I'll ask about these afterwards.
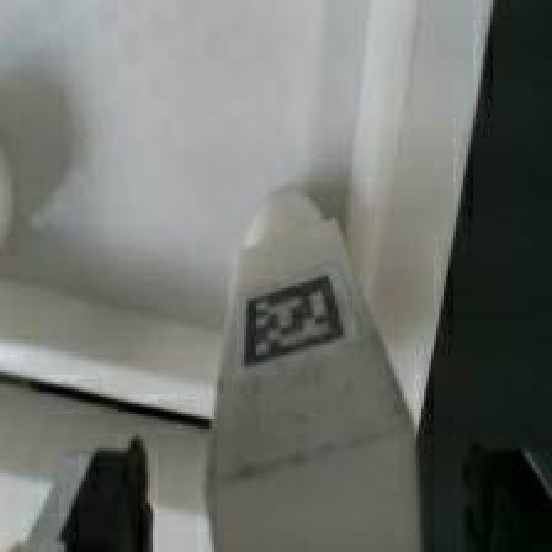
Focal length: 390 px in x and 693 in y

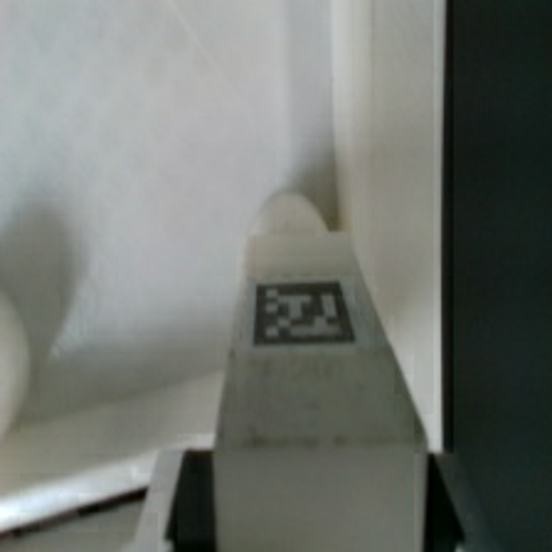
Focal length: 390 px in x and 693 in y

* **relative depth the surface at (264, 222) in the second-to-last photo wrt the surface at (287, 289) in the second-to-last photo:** 4 centimetres.
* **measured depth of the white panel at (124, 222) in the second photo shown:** 14 centimetres.
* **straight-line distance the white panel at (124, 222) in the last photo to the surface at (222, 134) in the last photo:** 4 centimetres.
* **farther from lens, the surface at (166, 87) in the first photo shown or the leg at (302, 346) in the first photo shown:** The surface at (166, 87) in the first photo shown.
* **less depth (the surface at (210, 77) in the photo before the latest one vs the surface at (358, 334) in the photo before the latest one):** The surface at (358, 334) in the photo before the latest one.
